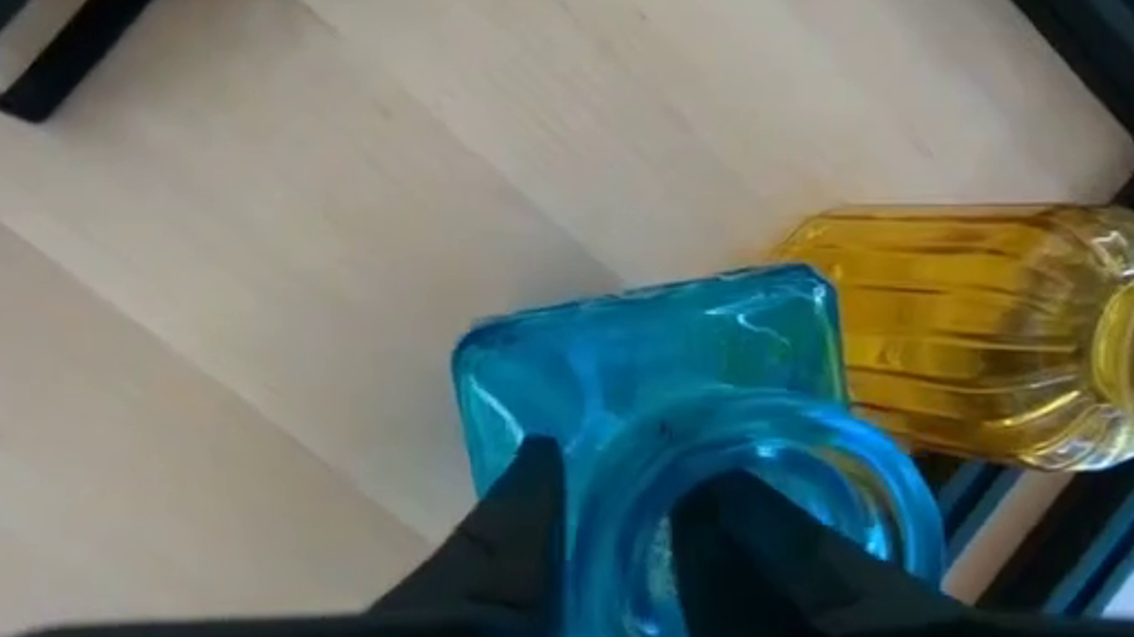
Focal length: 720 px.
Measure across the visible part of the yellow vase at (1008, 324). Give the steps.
Actual span ≈ 5.3 cm
Opposite edges: (1008, 207), (1008, 460)
Span in the image = 460 - 207 = 253 px
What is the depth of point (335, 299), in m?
0.193
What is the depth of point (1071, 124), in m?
0.222
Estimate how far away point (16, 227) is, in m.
0.178
